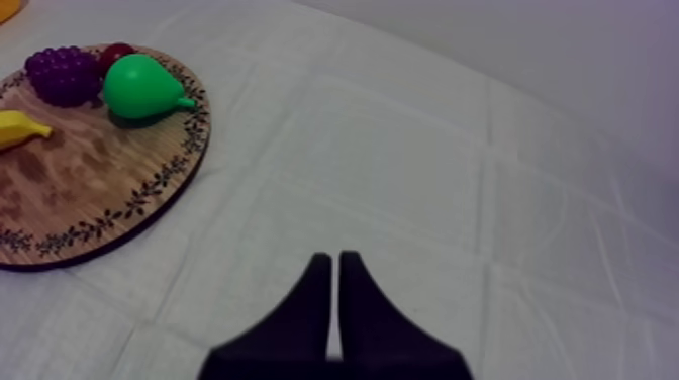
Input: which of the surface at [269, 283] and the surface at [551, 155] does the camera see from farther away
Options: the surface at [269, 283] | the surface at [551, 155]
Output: the surface at [551, 155]
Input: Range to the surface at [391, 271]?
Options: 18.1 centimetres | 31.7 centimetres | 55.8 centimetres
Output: 31.7 centimetres
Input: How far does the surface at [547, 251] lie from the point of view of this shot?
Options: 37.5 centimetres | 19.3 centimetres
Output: 37.5 centimetres
